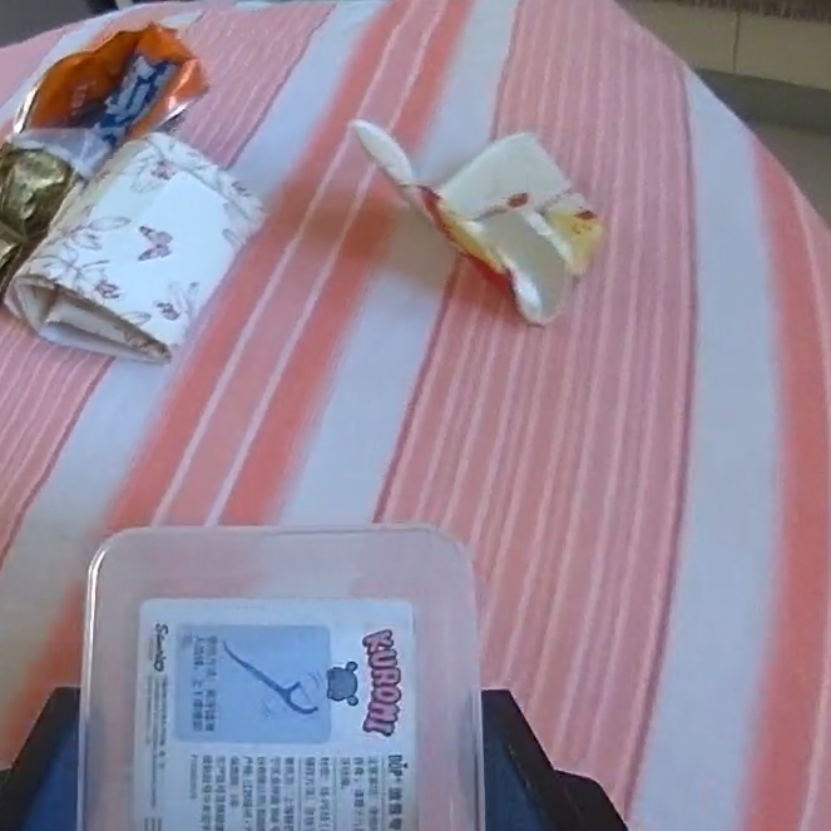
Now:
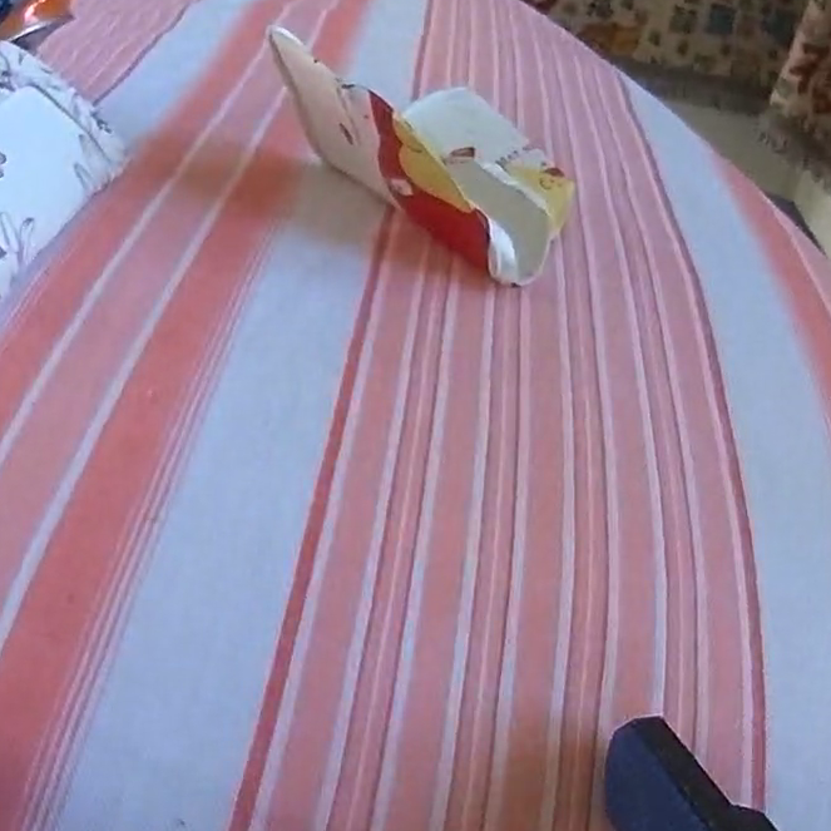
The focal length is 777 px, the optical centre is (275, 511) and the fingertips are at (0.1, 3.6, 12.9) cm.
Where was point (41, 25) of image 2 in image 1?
[182, 108]
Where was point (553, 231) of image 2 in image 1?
[574, 273]
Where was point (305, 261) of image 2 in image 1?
[395, 301]
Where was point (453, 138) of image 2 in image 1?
[511, 185]
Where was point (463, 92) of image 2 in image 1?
[524, 136]
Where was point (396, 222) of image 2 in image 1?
[464, 264]
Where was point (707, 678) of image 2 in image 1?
[616, 654]
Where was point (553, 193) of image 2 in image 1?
[581, 237]
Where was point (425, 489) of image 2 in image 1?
[451, 490]
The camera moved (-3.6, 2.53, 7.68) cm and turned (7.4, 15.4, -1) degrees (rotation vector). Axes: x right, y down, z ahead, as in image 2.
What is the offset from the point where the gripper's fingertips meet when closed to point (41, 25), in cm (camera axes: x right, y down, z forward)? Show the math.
In image 1: (182, 108)
Lens distortion: too large to triangulate
Depth by eye ≈ 20.0 cm
Right of the camera ≈ -7.3 cm
Down from the camera ≈ -15.2 cm
Offset = (right, down, depth) − fingertips = (-7.3, -15.2, 20.0) − (0.1, 3.6, 12.9) = (-7.4, -18.8, 7.1) cm
If I closed now, would that point be between the fingertips? no
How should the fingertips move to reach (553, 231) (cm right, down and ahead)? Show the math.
In image 1: (574, 273)
Lens distortion: large, but it mostly cancels out here
Without the rotation = (574, 273) rotated by (-7.4, -15.4, 1) degrees = (349, 394)
Disparity in x = 349 − 553 = -204 px
Pixels from centre = 349 − 275 = 74 px
Depth = (focal length × move right − pixels from centre × move ahead) ÷ disparity = (777 × (-3.6) − 74 × 7.68) ÷ (-204) = (-2797.2 − 568.32) ÷ (-204) = -3365.52 ÷ (-204) = 16.5 cm
Right of the camera ≈ 6.5 cm
Down from the camera ≈ -6.6 cm
Offset = (right, down, depth) − fingertips = (6.5, -6.6, 16.5) − (0.1, 3.6, 12.9) = (6.4, -10.2, 3.6) cm
If I closed now, would that point be between the fingertips? no
